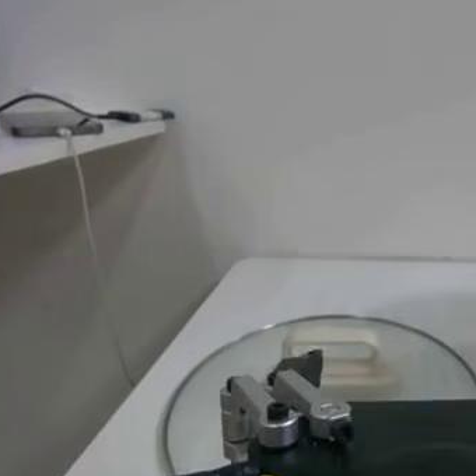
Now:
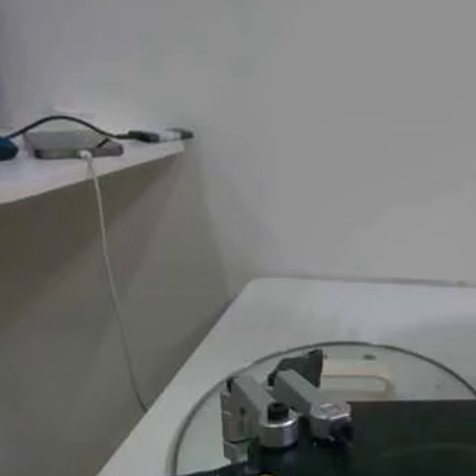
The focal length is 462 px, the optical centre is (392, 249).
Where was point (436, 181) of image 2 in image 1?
[420, 156]
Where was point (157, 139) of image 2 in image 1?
[138, 119]
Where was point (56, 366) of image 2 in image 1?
[44, 352]
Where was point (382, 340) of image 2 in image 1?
[370, 313]
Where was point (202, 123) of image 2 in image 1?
[182, 105]
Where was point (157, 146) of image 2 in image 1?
[138, 126]
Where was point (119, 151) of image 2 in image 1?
[99, 130]
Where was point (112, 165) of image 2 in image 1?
[93, 144]
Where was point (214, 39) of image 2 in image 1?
[193, 16]
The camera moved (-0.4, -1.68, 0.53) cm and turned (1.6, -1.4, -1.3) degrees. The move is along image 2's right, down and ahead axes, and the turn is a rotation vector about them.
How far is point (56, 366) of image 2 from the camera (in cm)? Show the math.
Match in image 1: (44, 352)
Lens distortion: too large to triangulate
Estimated depth ≈ 81.2 cm
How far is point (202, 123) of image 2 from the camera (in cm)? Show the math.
Match in image 1: (182, 105)
Lens distortion: small
Without the rotation = (182, 105) rotated by (-1.6, 1.4, 1.3) degrees = (200, 116)
Parallax in y = 116 − 123 = -7 px, too small to triangulate
Estimated depth ≈ 67.4 cm
